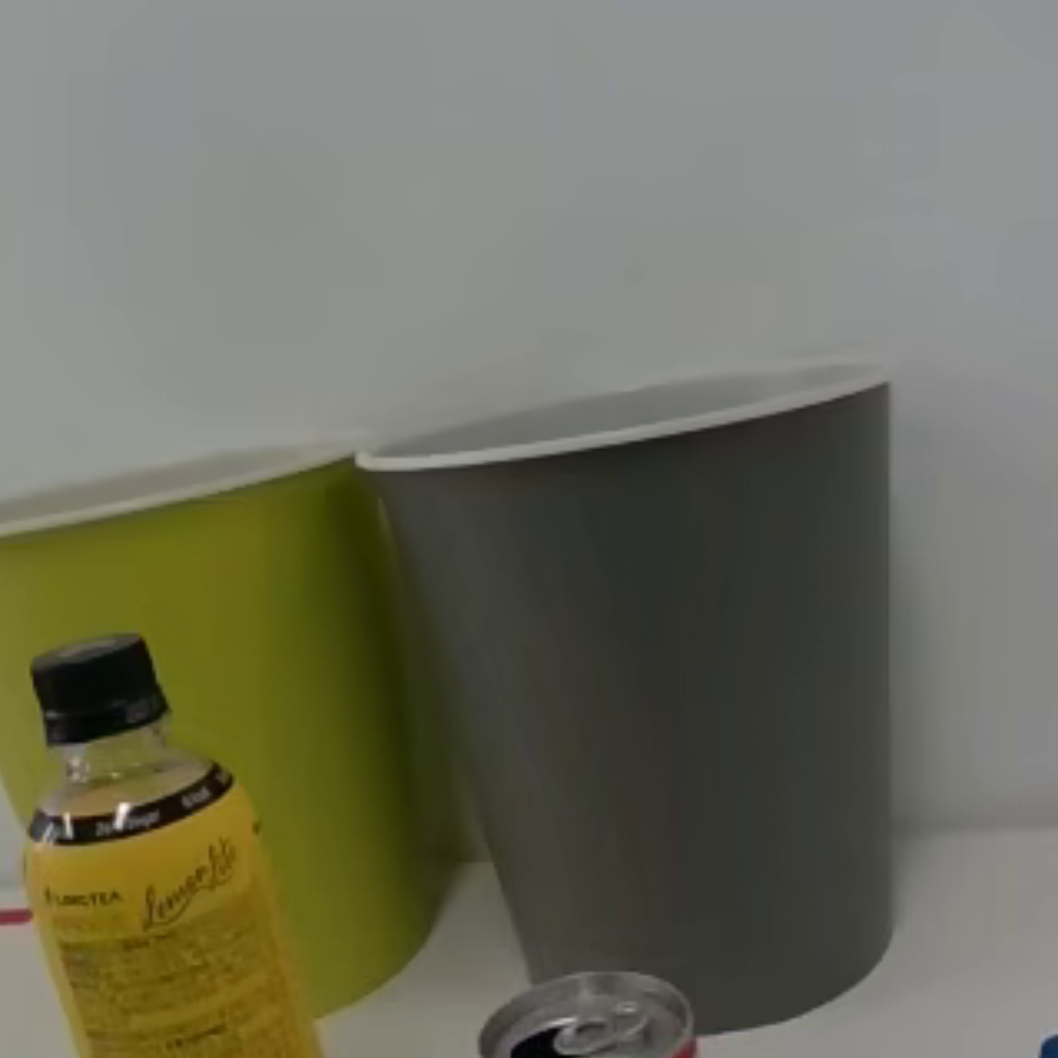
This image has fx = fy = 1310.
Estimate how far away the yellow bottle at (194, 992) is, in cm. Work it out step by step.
Physical size ~ 6.1 cm
Endpoints: (70, 1032), (292, 961)
Size in pixels = sqrt((292 - 70)**2 + (1032 - 961)**2) = 233 px
Depth = focal length * physical size / size in pixels = 1310 * 6.1 / 233 = 34.3 cm
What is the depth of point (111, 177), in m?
0.611
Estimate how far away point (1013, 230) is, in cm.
53.4
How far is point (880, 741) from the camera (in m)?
0.493
